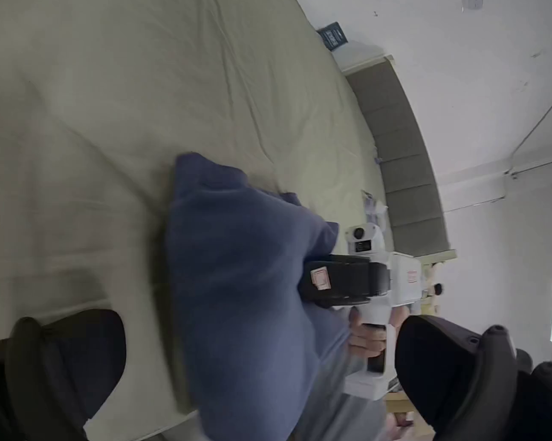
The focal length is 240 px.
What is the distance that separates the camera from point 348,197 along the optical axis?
548 mm

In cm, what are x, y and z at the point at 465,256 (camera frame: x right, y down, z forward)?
(312.6, 64.3, 319.1)

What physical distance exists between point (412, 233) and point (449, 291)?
3.344 meters

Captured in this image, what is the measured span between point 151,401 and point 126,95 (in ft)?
0.544

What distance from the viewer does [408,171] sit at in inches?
40.89

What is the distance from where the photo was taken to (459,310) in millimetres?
3078

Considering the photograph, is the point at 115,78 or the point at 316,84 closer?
the point at 115,78

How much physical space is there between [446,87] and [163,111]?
7.204ft

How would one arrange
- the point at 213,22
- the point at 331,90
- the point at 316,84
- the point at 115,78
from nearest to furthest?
the point at 115,78
the point at 213,22
the point at 316,84
the point at 331,90

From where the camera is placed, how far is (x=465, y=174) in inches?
127.42

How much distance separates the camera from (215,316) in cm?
9.5

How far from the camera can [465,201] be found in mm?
3261

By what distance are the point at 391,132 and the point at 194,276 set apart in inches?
50.00

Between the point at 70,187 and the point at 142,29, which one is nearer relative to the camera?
the point at 70,187

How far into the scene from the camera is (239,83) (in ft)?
0.700

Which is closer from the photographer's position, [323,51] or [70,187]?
[70,187]

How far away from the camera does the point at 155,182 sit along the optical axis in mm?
120

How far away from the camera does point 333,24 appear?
0.952 m

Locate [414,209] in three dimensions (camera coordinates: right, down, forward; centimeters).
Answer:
(64.2, -4.1, 100.7)

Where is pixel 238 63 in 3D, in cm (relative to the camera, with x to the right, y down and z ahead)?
(-3.8, -16.7, 21.8)

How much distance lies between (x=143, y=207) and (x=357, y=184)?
646 mm

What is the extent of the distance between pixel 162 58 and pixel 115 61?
4.0cm

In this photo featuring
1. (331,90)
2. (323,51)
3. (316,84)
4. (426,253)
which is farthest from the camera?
(426,253)
